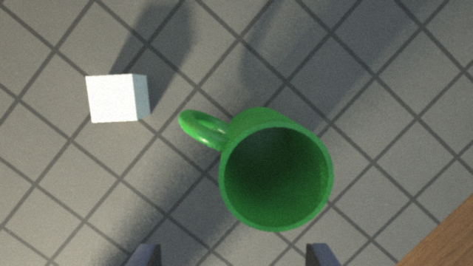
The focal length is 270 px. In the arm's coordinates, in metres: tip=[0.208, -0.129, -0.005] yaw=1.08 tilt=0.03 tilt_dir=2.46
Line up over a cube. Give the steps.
Cube: pixel (118, 97)
Spot straight below the gripper: (233, 211)
Error right in the image ≈ -0.088 m
Error up in the image ≈ 0.062 m
Image right, in the arm's axes = (cos(yaw), sin(yaw)) = (cos(1.08), sin(1.08)) = (0.471, 0.882)
Image up, in the arm's axes = (-sin(yaw), cos(yaw)) = (-0.882, 0.471)
Move = error right * image right + error up * image up = -0.088 * (0.471, 0.882) + 0.062 * (-0.882, 0.471) = (-0.096, -0.048) m
New position = tip + move = (0.208, -0.129) + (-0.096, -0.048) = (0.112, -0.177) m
Distance to move = sqrt((-0.096)^2 + (-0.048)^2) = 0.107 m
Already lined up (within 0.02 m)? 0.107 >= 0.02, so no
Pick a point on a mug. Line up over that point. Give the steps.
Mug: pixel (266, 166)
Spot straight below the gripper: (233, 211)
Error right in the image ≈ 0.032 m
Error up in the image ≈ -0.002 m
Image right, in the arm's axes = (cos(yaw), sin(yaw)) = (cos(1.08), sin(1.08)) = (0.471, 0.882)
Image up, in the arm's axes = (-sin(yaw), cos(yaw)) = (-0.882, 0.471)
Move = error right * image right + error up * image up = 0.032 * (0.471, 0.882) + (-0.002) * (-0.882, 0.471) = (0.017, 0.027) m
New position = tip + move = (0.208, -0.129) + (0.017, 0.027) = (0.225, -0.102) m
Distance to move = sqrt(0.017^2 + 0.027^2) = 0.032 m
Already lined up (within 0.02 m)? 0.032 >= 0.02, so no
